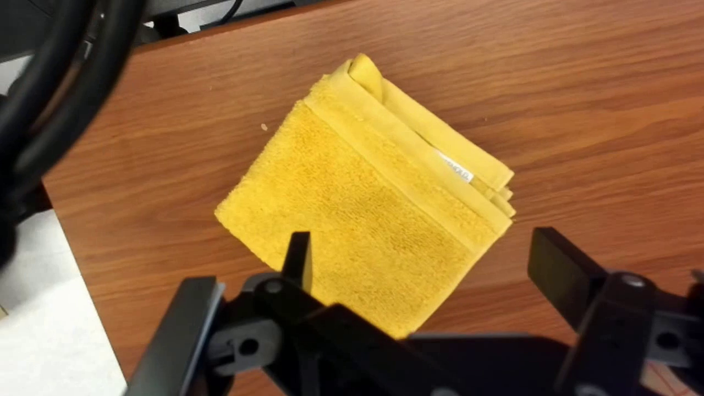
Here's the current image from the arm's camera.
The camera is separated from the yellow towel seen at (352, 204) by twenty-nine centimetres.
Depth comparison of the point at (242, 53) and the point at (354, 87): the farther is the point at (242, 53).
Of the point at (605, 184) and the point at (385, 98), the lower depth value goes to the point at (385, 98).
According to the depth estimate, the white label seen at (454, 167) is twenty-eight centimetres from the camera.
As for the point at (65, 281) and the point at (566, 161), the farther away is the point at (65, 281).
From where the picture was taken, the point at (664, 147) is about thirty-one centimetres away.
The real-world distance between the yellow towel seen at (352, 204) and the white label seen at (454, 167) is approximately eight centimetres.
